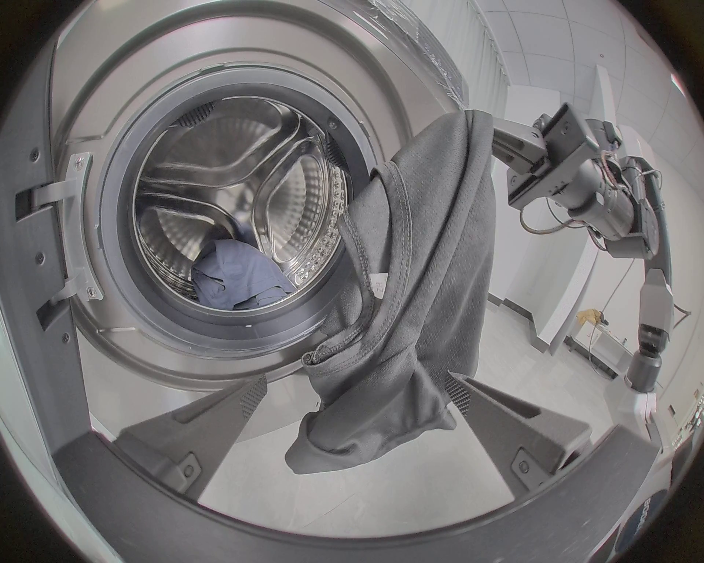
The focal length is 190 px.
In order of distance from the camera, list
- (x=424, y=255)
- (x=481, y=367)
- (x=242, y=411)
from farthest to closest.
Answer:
(x=481, y=367) > (x=424, y=255) > (x=242, y=411)

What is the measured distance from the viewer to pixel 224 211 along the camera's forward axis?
14.06 inches

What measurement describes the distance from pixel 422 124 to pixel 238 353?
0.407 metres

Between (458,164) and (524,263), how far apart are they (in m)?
2.567

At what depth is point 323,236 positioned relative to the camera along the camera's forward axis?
54.0 centimetres

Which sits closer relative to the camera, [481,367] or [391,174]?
[391,174]

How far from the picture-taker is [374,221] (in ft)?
0.390

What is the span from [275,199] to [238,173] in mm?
111

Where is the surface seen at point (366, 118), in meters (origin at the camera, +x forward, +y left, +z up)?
(0.182, -0.017, 0.192)

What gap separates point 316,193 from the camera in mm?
516

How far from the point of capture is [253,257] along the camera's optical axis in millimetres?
347

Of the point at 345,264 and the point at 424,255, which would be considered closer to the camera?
the point at 424,255

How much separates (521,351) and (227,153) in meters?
1.877

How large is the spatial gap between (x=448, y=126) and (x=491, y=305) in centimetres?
235.9

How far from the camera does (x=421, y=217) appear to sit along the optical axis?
11.1 cm

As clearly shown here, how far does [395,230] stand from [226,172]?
0.406 metres

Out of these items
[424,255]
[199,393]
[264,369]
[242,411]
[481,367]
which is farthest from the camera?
[481,367]

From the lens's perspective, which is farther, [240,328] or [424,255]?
[240,328]

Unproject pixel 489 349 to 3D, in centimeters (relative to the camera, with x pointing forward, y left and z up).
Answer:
(99.4, -86.5, -43.5)

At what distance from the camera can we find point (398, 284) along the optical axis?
115mm

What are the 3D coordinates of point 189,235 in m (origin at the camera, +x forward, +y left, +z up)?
(0.339, 0.358, 0.099)

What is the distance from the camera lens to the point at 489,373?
77.3 cm

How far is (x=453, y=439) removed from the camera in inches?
17.17
